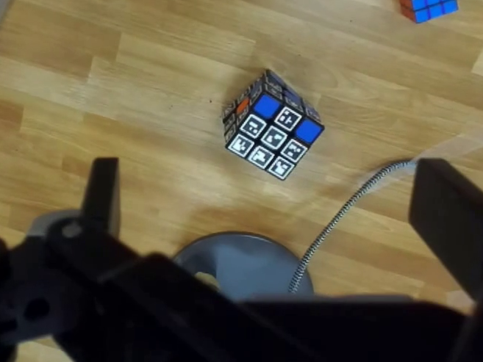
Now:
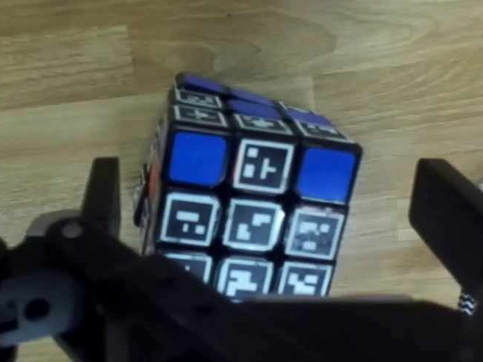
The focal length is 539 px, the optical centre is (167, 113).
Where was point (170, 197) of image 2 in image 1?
[251, 115]
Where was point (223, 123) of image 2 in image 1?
[280, 98]
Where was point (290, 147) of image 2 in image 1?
[300, 116]
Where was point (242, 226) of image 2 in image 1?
[270, 136]
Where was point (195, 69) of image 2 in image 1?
[275, 70]
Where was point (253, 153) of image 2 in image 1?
[286, 112]
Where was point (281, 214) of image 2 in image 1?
[285, 138]
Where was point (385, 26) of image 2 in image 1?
[360, 87]
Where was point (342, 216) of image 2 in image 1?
[306, 148]
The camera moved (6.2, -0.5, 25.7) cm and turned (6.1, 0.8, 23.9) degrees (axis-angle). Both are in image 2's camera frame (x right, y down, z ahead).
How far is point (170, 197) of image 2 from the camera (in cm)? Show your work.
Match in image 1: (251, 115)
Lens distortion: small
Without the rotation = (251, 115) rotated by (-6.1, -0.8, -23.9) degrees = (249, 138)
Shift in x = 249 - 170 = 79 px
Pixels from centre = 249 - 167 = 82 px
Depth = (focal length * move right - pixels from centre * move ahead) / shift = (539 * 6.2 - 82 * 25.7) / 79 = (3341.8 - 2107.4) / 79 = 1234.4 / 79 = 15.6 cm
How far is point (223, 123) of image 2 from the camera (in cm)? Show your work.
Match in image 1: (280, 98)
Lens distortion: small
Without the rotation = (280, 98) rotated by (-6.1, -0.8, -23.9) degrees = (268, 111)
Shift in x = 268 - 223 = 45 px
Pixels from centre = 268 - 167 = 101 px
Depth = (focal length * move right - pixels from centre * move ahead) / shift = (539 * 6.2 - 101 * 25.7) / 45 = (3341.8 - 2595.7) / 45 = 746.1 / 45 = 16.6 cm
